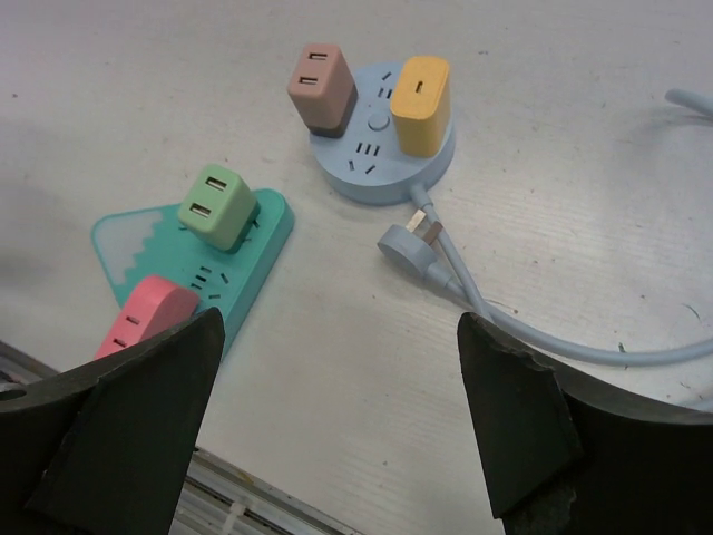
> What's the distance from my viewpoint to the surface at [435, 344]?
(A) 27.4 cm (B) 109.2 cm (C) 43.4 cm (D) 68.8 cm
(A)
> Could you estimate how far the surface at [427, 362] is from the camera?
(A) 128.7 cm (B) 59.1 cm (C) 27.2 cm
(C)
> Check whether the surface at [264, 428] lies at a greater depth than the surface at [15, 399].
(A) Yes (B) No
(A)
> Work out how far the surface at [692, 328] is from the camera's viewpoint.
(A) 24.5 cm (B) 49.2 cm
(A)
